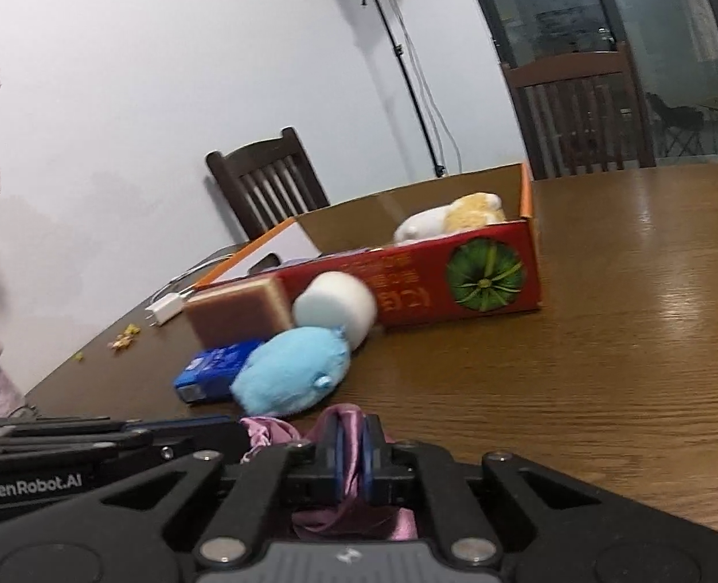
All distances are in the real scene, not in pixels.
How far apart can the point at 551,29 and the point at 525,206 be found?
73.89 inches

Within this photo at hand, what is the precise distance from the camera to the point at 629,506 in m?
0.06

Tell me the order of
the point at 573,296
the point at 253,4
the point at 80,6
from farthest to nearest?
the point at 253,4 → the point at 80,6 → the point at 573,296

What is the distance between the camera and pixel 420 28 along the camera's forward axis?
5.486 ft

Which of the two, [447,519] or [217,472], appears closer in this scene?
[447,519]

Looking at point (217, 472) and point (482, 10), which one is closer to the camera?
point (217, 472)

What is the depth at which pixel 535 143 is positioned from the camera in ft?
4.04

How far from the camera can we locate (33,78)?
0.61 m

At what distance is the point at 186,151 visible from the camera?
97.1 cm

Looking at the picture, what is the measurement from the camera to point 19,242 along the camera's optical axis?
1.980 feet

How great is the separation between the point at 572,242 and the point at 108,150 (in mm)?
893

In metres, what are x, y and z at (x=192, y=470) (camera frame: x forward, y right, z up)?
(0.082, -0.036, -0.038)

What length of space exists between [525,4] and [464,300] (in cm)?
195.4

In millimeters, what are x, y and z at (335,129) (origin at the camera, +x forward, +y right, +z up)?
(1579, -88, 634)

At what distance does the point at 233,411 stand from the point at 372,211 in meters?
0.33

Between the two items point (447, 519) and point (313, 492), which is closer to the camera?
point (447, 519)

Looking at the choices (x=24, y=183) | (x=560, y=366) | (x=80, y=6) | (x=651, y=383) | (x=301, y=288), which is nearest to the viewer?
(x=651, y=383)

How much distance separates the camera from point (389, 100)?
191.9 cm

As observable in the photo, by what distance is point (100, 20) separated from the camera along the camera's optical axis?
0.73 m

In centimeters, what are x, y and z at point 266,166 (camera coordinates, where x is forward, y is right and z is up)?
(116.6, -26.2, 36.0)

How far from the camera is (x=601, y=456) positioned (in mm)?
165

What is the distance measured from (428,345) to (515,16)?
1.97 meters

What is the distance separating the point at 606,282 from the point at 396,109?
6.075ft
